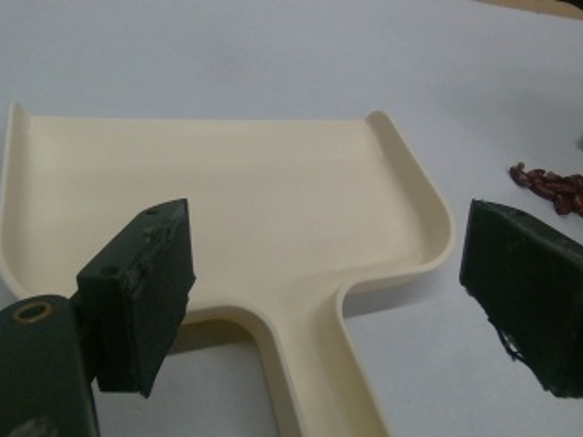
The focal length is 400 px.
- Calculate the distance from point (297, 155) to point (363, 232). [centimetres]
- 5.2 centimetres
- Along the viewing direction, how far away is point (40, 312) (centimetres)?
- 6.5 centimetres
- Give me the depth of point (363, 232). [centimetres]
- 18.2 centimetres
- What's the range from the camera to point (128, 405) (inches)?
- 4.6 inches
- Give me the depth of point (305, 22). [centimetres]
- 28.9 centimetres
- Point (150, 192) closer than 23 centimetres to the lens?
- Yes
